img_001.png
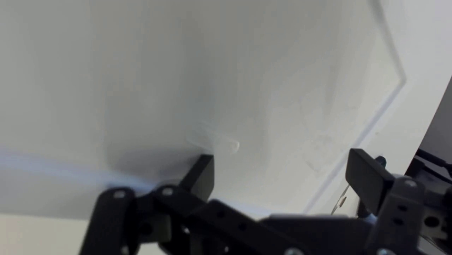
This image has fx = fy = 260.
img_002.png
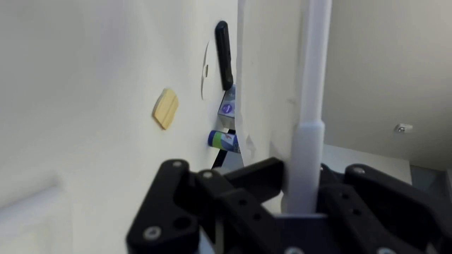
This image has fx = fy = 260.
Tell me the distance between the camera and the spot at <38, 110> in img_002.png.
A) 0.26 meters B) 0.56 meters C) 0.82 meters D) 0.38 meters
A
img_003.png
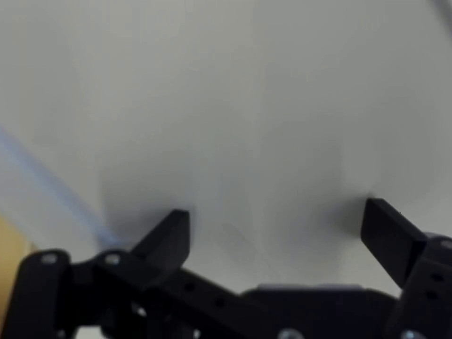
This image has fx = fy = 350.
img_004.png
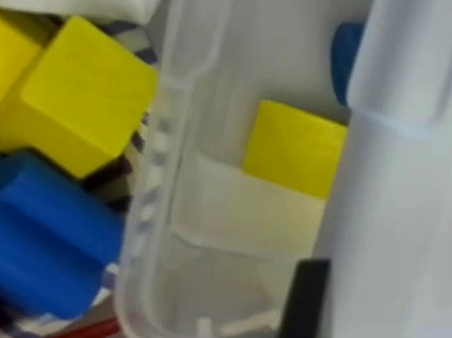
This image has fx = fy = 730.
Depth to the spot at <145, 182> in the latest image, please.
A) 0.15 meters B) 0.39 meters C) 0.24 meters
C
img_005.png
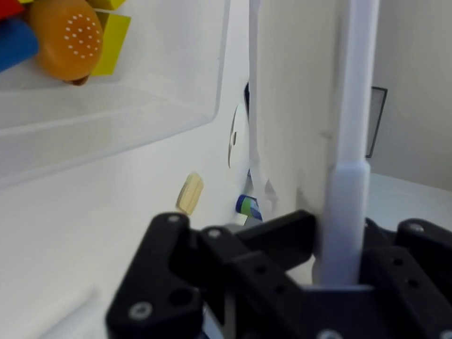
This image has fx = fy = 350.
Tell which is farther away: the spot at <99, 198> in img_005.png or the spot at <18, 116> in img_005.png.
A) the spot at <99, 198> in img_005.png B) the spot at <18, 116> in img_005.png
A
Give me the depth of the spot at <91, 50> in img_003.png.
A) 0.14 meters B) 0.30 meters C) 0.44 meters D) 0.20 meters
A
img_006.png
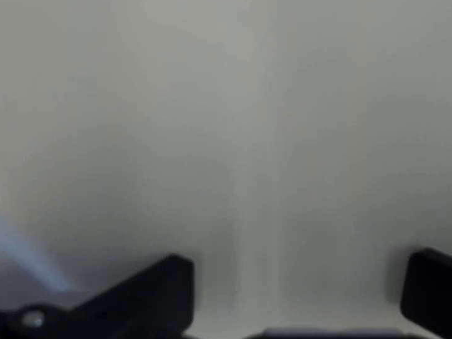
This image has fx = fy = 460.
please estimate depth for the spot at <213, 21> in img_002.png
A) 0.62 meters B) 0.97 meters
A
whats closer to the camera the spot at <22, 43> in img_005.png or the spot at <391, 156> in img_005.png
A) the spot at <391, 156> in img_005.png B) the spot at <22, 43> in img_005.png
B
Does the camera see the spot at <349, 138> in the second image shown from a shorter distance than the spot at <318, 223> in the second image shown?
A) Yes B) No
B
